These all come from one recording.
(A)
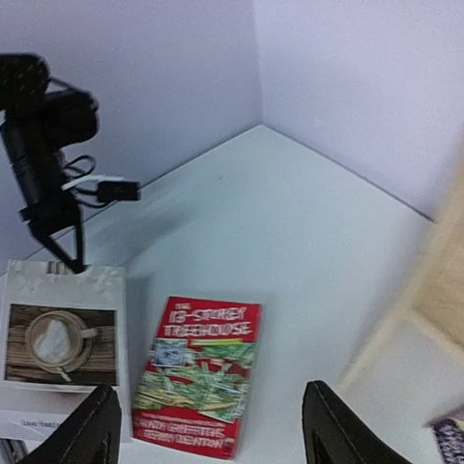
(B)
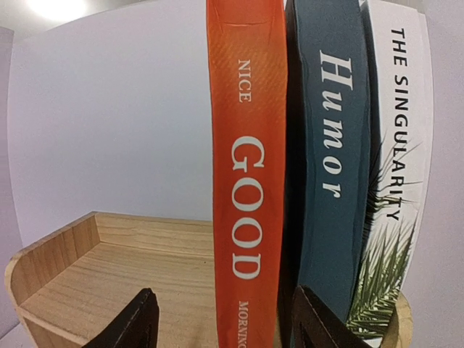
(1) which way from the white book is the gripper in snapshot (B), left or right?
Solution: left
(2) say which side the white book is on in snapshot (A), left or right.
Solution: left
